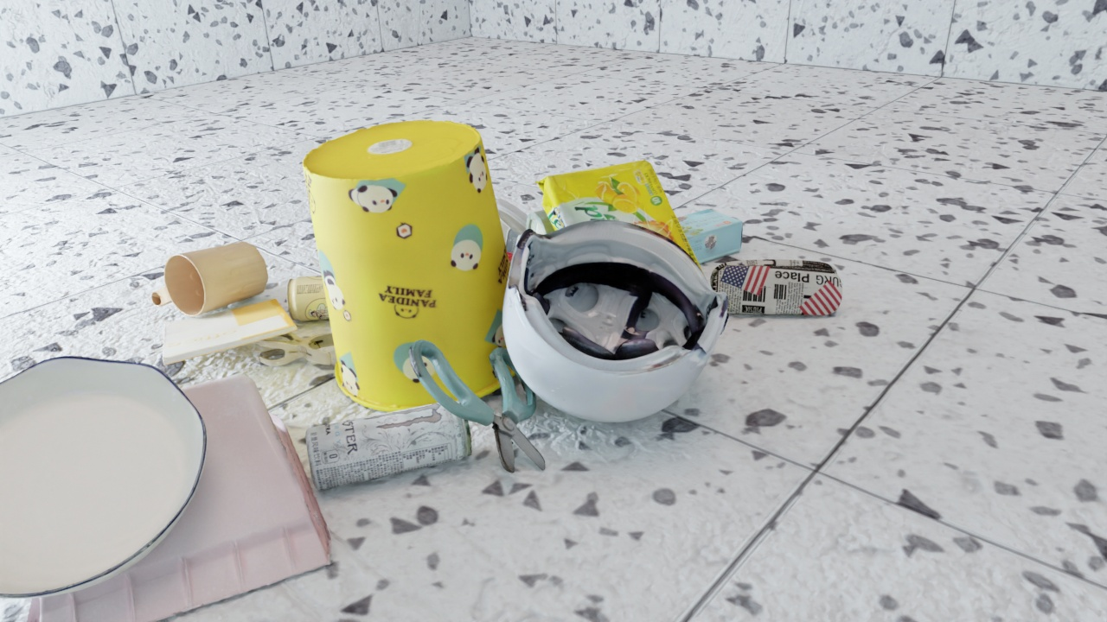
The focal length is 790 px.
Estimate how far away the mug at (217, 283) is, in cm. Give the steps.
Edges: (151, 295), (267, 272)
Physical size across the line of sight: about 16.1 cm
Apparent size = sqrt((267 - 151)^2 + (295 - 272)^2) = 118 px
Depth = focal length * physical size / apparent size = 790 * 16.1 / 118 = 107.8 cm
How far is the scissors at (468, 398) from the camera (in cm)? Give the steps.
Edges: (416, 341), (545, 468)
Physical size across the line of sight: about 17.3 cm
Apparent size = sqrt((545 - 416)^2 + (468 - 341)^2) = 181 px
Depth = focal length * physical size / apparent size = 790 * 17.3 / 181 = 75.5 cm
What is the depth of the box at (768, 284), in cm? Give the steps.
Edges: (711, 285), (842, 288)
Physical size across the line of sight: about 16.8 cm
Apparent size = sqrt((842 - 711)^2 + (288 - 285)^2) = 131 px
Depth = focal length * physical size / apparent size = 790 * 16.8 / 131 = 101.3 cm
